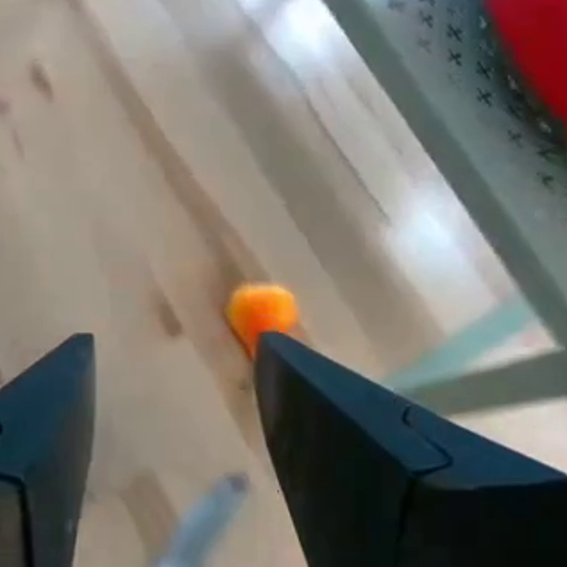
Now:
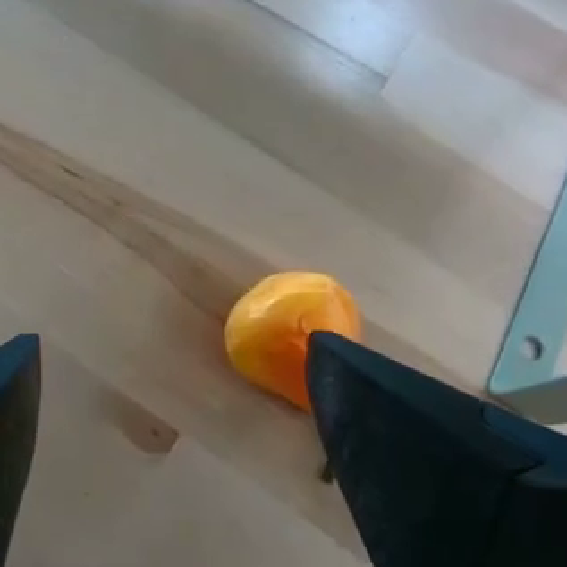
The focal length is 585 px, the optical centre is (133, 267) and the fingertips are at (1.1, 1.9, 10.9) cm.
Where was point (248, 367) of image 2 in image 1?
[233, 319]
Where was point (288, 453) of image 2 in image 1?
[232, 370]
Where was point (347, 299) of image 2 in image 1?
[294, 307]
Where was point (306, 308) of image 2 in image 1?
[273, 302]
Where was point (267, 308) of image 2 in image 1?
[254, 292]
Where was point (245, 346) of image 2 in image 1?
[236, 305]
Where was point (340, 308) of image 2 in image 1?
[289, 310]
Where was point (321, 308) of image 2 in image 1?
[279, 305]
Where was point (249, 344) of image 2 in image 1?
[239, 309]
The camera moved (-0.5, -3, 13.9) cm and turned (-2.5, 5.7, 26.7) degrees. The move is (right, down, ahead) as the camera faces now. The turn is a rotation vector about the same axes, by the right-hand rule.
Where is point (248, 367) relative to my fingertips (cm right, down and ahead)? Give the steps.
In image 1: (233, 319)
Lens distortion: small
Without the rotation = (233, 319) rotated by (2.5, -5.7, -26.7) degrees = (183, 257)
Disparity in y = 257 − 367 = -110 px
Pixels from centre = 257 − 267 = -10 px
Depth = (focal length × move down − pixels from centre × move ahead) ÷ disparity = (585 × (-3) − (-10) × 13.9) ÷ (-110) = (-1755 − (-139)) ÷ (-110) = -1616 ÷ (-110) = 14.7 cm
Right of the camera = (x − centre x) × depth ÷ focal length = (248 − 133) × 14.7 ÷ 585 = 2.9 cm
Down from the camera = (y − centre y) × depth ÷ focal length = (367 − 267) × 14.7 ÷ 585 = 2.5 cm
Offset = (right, down, depth) − fingertips = (2.9, 2.5, 14.7) − (1.1, 1.9, 10.9) = (1.8, 0.6, 3.8) cm
Would closing now pinch that exact spot? no
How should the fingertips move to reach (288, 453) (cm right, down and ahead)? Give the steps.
In image 1: (232, 370)
Lens distortion: small
Without the rotation = (232, 370) rotated by (2.5, -5.7, -26.7) degrees = (204, 302)
Disparity in y = 302 − 453 = -151 px
Pixels from centre = 302 − 267 = 35 px
Depth = (focal length × move down − pixels from centre × move ahead) ÷ disparity = (585 × (-3) − 35 × 13.9) ÷ (-151) = (-1755 − 486.5) ÷ (-151) = -2241.5 ÷ (-151) = 14.8 cm
Right of the camera = (x − centre x) × depth ÷ focal length = (288 − 133) × 14.8 ÷ 585 = 3.9 cm
Down from the camera = (y − centre y) × depth ÷ focal length = (453 − 267) × 14.8 ÷ 585 = 4.7 cm
Offset = (right, down, depth) − fingertips = (3.9, 4.7, 14.8) − (1.1, 1.9, 10.9) = (2.8, 2.8, 3.9) cm
Would closing now pinch that exact spot? no
